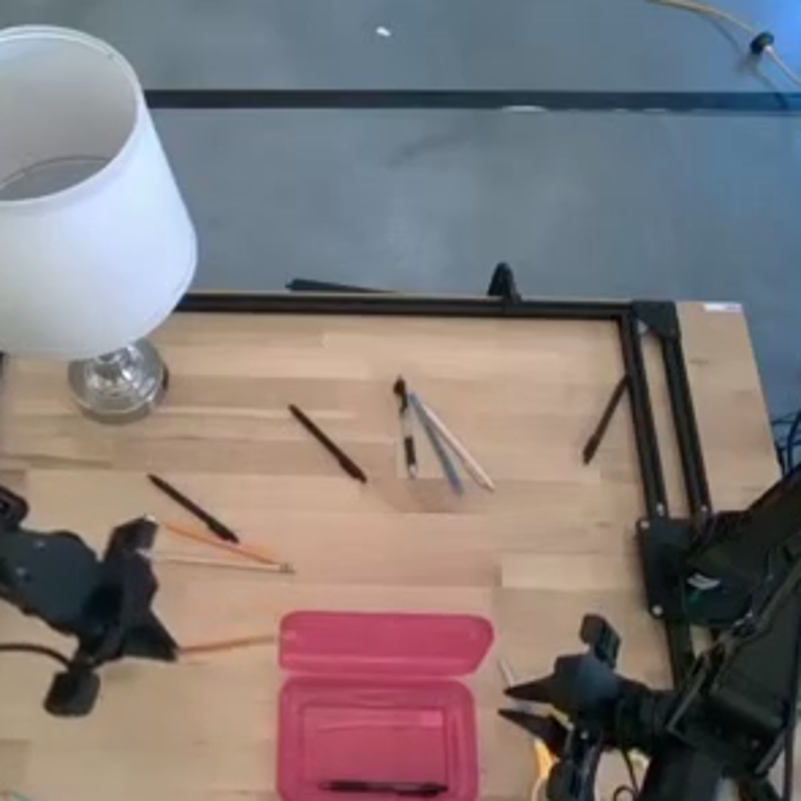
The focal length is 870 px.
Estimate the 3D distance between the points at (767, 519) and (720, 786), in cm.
27.8
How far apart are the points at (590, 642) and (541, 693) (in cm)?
7.4
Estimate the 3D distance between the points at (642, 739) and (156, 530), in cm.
46.1
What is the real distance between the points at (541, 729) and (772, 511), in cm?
30.4
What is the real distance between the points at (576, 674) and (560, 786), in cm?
9.8
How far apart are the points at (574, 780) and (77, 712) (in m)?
0.426
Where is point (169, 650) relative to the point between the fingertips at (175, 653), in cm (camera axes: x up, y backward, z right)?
0.5, 1.3, -0.3
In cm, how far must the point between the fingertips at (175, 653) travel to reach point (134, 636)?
6.4
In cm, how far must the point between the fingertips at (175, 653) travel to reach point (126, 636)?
7.3
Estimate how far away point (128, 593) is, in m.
0.692
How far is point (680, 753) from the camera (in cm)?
69.4
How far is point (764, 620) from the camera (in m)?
0.676
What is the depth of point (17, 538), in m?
0.623
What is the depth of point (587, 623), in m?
0.826
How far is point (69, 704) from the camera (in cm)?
69.6
